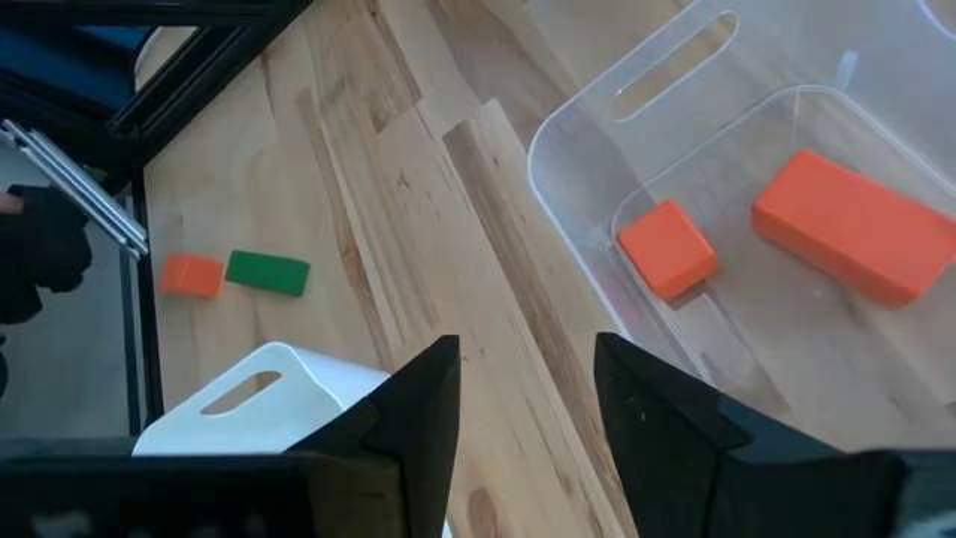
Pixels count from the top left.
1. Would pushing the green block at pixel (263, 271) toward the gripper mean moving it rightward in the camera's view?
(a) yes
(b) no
a
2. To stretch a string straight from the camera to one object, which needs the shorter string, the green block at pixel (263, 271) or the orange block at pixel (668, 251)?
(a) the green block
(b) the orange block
b
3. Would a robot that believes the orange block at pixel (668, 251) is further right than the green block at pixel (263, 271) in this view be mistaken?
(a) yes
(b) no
b
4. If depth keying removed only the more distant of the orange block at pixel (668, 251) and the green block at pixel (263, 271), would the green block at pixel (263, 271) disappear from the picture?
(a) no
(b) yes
b
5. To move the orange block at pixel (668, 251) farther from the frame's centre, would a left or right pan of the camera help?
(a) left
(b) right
a
